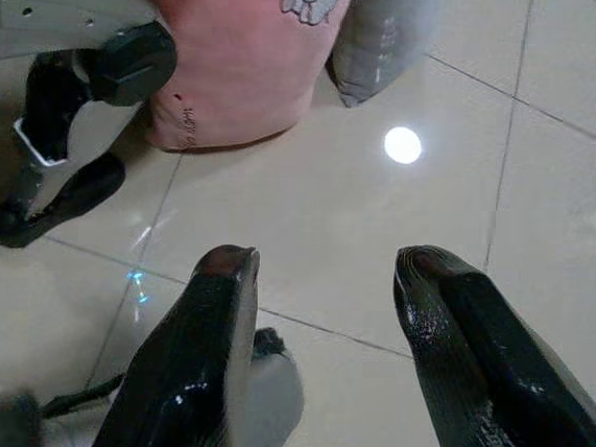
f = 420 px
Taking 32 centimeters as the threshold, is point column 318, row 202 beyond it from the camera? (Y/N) Y
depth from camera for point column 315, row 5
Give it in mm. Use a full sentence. Point column 315, row 5 lies at roughly 434 millimeters from the camera.
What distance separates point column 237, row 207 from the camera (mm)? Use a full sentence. Along the camera's viewing axis, point column 237, row 207 is 662 millimeters out.
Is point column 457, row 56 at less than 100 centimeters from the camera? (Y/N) Y
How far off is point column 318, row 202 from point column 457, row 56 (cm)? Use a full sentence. From point column 457, row 56 to point column 318, row 202 it is 42.8 centimeters.
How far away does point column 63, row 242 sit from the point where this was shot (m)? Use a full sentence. The estimated depth of point column 63, row 242 from the camera is 0.592 meters.
